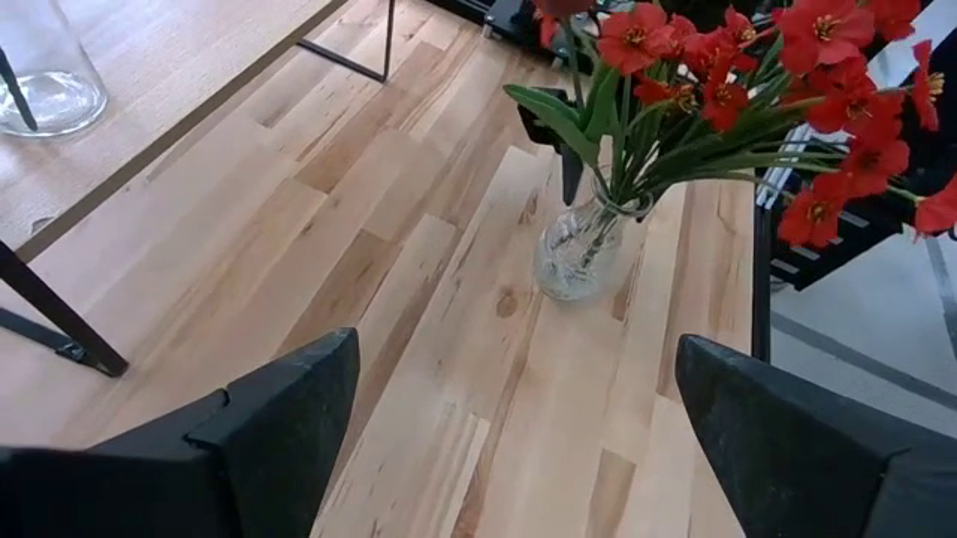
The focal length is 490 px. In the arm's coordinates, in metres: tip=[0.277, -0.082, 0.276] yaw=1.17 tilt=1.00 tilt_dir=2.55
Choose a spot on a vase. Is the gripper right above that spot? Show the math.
Vase: at (579, 244)
Where the gripper would land: (382, 533)
Offset right in the picture: about 0.136 m
Offset up in the picture: about 0.222 m
Picture right, in the arm's axes = (cos(yaw), sin(yaw)) = (cos(1.17), sin(1.17)) = (0.390, 0.921)
Picture up, in the arm's axes = (-sin(yaw), cos(yaw)) = (-0.921, 0.390)
Move = offset right * picture right + offset up * picture up = 0.136 * (0.390, 0.921) + 0.222 * (-0.921, 0.390) = (-0.151, 0.212) m
Goal = tip + move = (0.277, -0.082) + (-0.151, 0.212) = (0.126, 0.130) m
Distance to move = sqrt((-0.151)^2 + 0.212^2) = 0.260 m
Lined up (within 0.02 m)? 0.260 >= 0.02, so no
